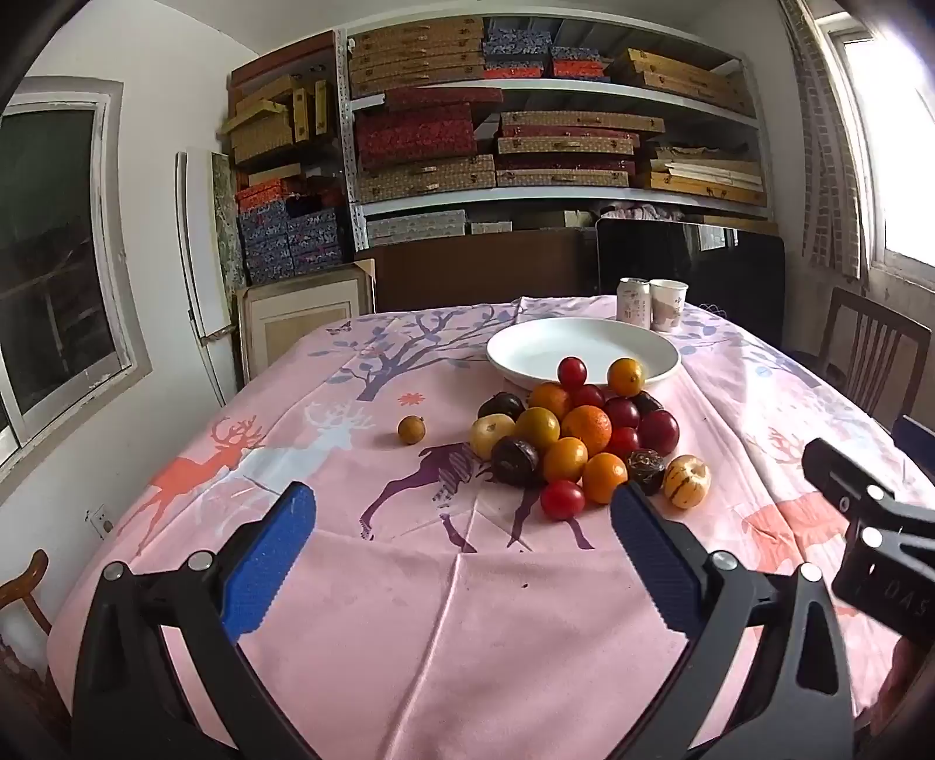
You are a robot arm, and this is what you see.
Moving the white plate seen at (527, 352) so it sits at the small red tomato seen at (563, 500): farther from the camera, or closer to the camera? Closer
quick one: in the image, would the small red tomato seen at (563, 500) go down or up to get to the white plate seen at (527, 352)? Up
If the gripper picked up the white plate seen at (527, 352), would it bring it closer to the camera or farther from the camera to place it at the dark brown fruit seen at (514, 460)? Closer
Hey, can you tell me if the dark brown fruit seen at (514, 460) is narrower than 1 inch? No
